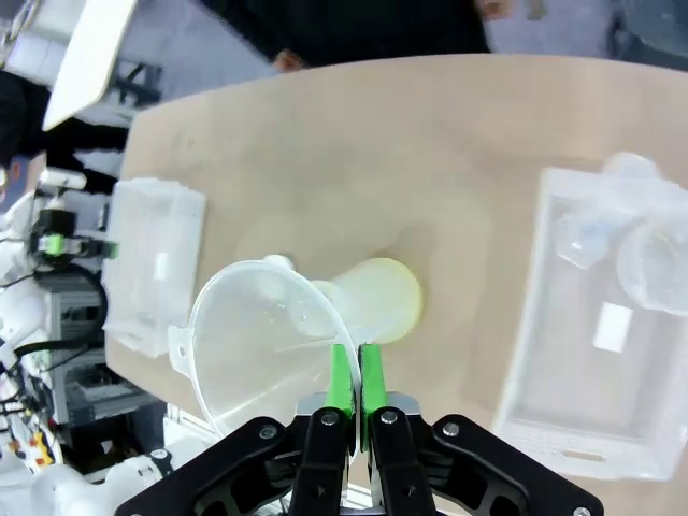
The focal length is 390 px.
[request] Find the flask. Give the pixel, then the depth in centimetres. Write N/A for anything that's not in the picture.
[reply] 378,301, 38.8 cm
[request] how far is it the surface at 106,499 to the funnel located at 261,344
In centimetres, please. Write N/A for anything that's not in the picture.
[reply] about 64.8 cm
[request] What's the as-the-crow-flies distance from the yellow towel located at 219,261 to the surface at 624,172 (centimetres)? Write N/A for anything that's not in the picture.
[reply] N/A
